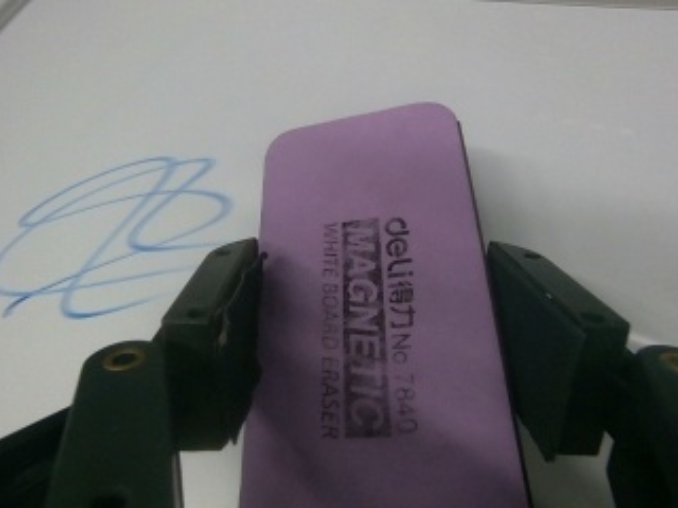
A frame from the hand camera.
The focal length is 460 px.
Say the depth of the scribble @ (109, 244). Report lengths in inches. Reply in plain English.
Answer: The distance from the camera to the scribble @ (109, 244) is 6.3 in.
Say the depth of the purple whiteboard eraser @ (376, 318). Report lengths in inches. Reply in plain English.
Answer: The distance from the camera to the purple whiteboard eraser @ (376, 318) is 3.3 in.
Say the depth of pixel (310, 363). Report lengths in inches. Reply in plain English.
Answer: The distance from the camera to pixel (310, 363) is 3.3 in.
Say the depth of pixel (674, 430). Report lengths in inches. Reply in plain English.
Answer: The distance from the camera to pixel (674, 430) is 2.1 in.
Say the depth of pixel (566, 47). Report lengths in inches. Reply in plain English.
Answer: The distance from the camera to pixel (566, 47) is 5.9 in.
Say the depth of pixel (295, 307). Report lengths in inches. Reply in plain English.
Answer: The distance from the camera to pixel (295, 307) is 3.5 in.
